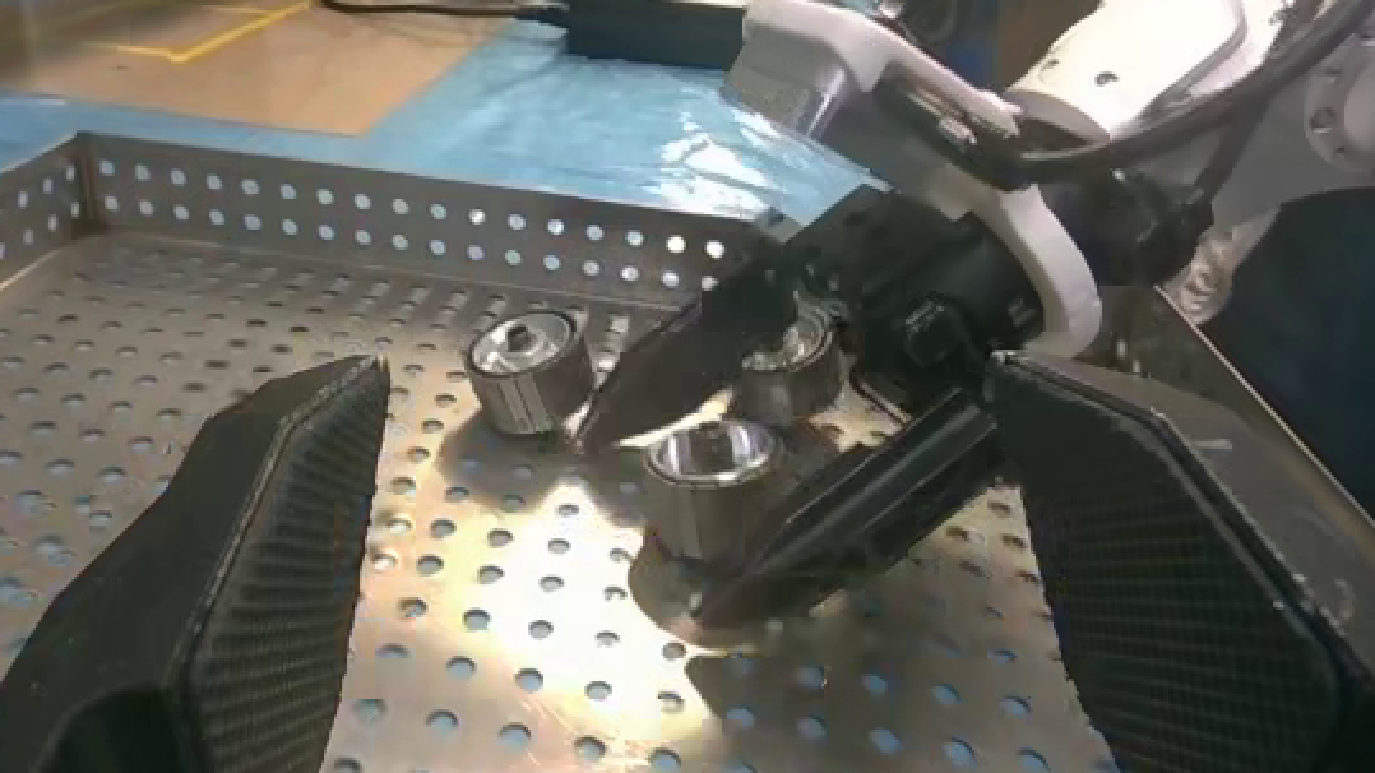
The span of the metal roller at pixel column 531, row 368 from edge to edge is 0.034 meters.
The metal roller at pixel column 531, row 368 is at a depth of 0.280 meters.
